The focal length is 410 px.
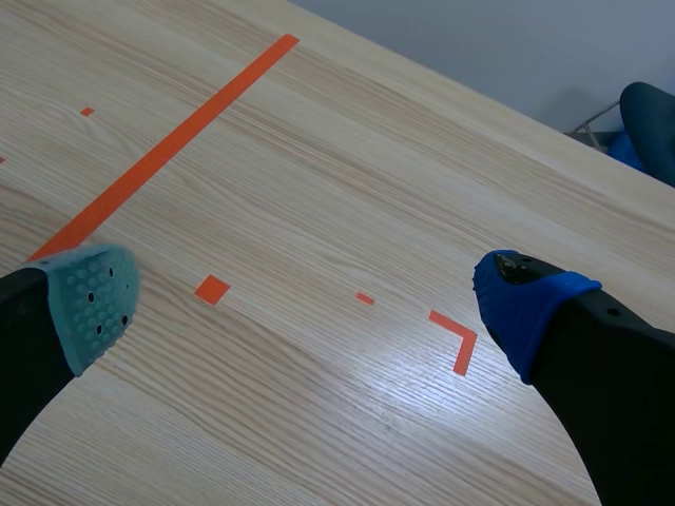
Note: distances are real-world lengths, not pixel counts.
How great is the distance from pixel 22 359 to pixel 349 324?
0.26 m

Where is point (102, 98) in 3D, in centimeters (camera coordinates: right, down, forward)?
(-22.5, -14.2, 38.1)

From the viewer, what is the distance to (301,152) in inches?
15.72

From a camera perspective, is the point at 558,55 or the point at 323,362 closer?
the point at 323,362

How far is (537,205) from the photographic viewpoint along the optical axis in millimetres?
431

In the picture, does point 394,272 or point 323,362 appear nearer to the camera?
point 323,362

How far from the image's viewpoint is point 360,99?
45.3 centimetres

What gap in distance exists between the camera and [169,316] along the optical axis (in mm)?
297

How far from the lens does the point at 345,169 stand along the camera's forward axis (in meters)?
0.40

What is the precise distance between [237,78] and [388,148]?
174 mm

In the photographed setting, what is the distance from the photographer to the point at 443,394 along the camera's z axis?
0.31 metres

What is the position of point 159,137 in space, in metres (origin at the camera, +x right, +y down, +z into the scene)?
(-0.167, -0.103, 0.372)

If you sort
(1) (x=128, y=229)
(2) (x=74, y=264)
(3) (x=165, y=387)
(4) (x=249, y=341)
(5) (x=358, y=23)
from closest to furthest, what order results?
(2) (x=74, y=264), (3) (x=165, y=387), (4) (x=249, y=341), (1) (x=128, y=229), (5) (x=358, y=23)

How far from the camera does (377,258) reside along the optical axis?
1.176 feet

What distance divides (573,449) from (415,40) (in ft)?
3.42

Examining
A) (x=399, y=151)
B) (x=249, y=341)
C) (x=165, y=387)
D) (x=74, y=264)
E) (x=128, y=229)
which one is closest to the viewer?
(x=74, y=264)

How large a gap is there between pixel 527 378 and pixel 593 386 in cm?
2.1

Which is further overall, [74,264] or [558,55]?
[558,55]

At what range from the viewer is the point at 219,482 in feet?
0.83

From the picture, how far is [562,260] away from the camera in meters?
0.40

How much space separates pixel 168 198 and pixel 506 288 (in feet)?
1.03

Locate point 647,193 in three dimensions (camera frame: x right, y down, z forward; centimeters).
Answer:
(35.4, -6.7, 47.6)

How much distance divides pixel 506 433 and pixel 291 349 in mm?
173
